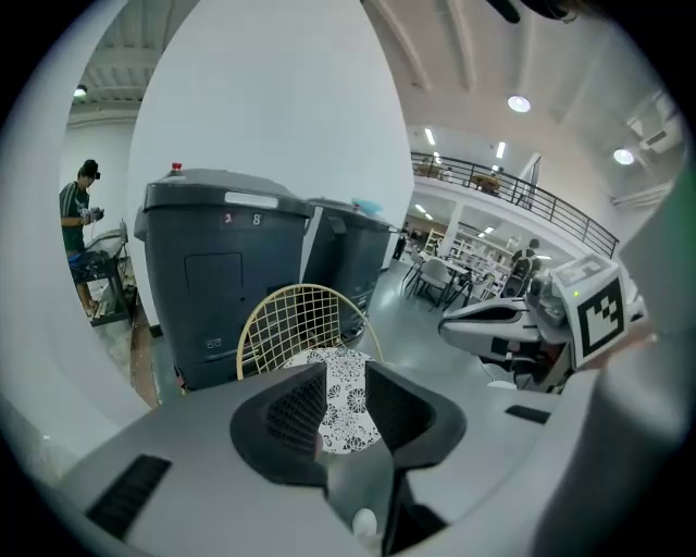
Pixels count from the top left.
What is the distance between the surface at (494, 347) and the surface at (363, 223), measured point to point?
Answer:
approximately 916 millimetres
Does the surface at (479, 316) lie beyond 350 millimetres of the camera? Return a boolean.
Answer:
false
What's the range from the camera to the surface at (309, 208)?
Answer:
approximately 517 millimetres
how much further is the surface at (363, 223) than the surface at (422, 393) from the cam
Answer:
approximately 883 millimetres
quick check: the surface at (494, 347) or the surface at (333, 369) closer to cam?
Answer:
the surface at (494, 347)
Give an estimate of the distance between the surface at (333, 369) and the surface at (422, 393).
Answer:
approximately 623 millimetres
